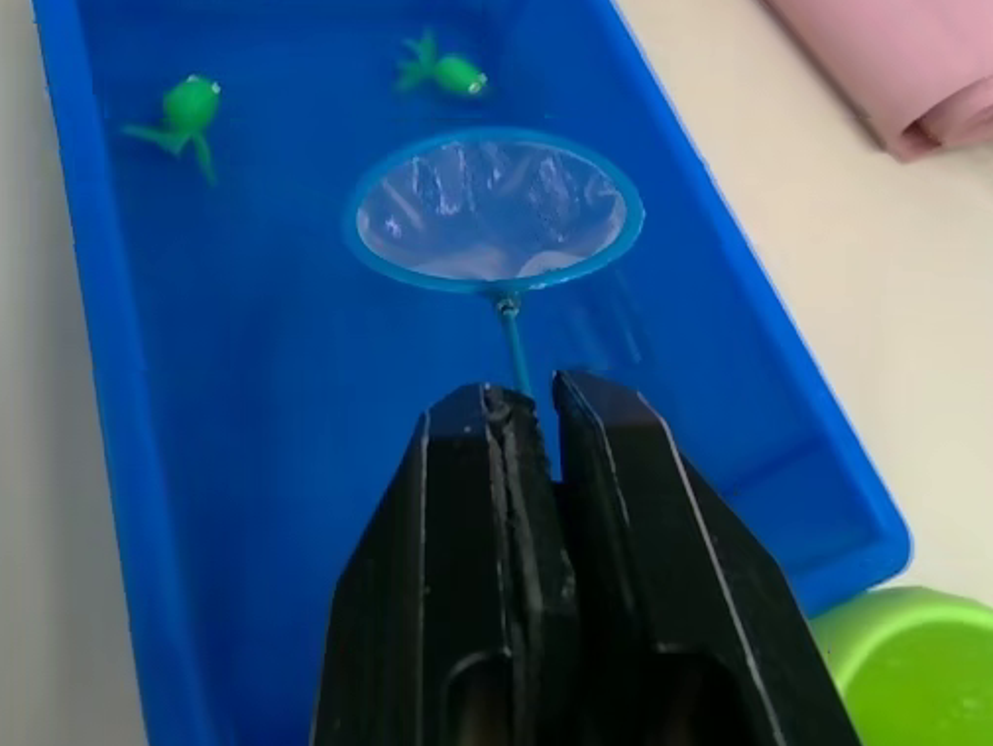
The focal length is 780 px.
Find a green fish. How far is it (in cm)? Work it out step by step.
Pixel: (191, 103)
Endpoints: (171, 152), (214, 81)
Size in the image = sqrt((214 - 171)**2 + (152 - 81)**2) = 83 px
Actual size ~ 2.9 cm
Distance from the camera = focal length * actual size / size in the image = 780 * 2.9 / 83 = 27.3 cm
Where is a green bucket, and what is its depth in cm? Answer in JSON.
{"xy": [974, 713], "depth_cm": 20.7}
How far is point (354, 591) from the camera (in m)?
0.06
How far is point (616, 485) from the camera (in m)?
0.07
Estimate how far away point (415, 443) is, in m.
0.07
